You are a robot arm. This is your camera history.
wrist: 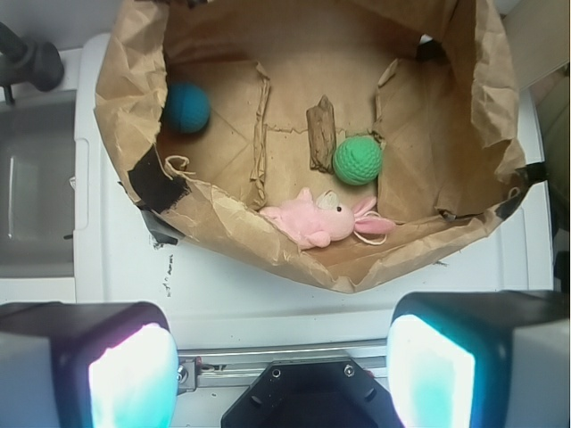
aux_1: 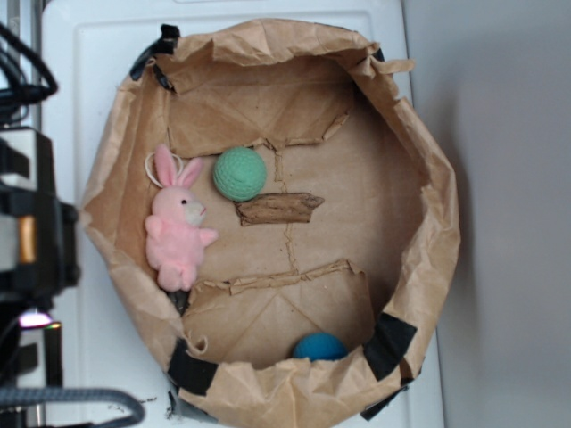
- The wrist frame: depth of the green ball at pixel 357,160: 22.9 cm.
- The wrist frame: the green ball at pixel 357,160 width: 3.9 cm.
